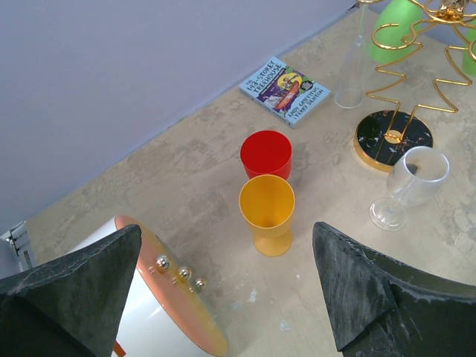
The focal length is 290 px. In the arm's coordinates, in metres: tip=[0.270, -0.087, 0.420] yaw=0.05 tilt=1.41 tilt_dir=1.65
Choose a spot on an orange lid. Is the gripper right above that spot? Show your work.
Orange lid: at (179, 299)
Spot straight below the gripper: (273, 324)
Offset right in the picture ≈ -0.095 m
Offset up in the picture ≈ 0.006 m
Picture right, in the arm's axes = (cos(yaw), sin(yaw)) = (cos(0.05), sin(0.05)) = (0.999, 0.050)
Picture up, in the arm's axes = (-sin(yaw), cos(yaw)) = (-0.050, 0.999)
Move = offset right × picture right + offset up × picture up = -0.095 × (0.999, 0.050) + 0.006 × (-0.050, 0.999) = (-0.095, 0.001) m
Target = tip + move = (0.270, -0.087) + (-0.095, 0.001) = (0.175, -0.086) m
Distance to move = √((-0.095)² + 0.001²) = 0.095 m
Lined up (within 0.02 m)? 0.095 ≥ 0.02, so no
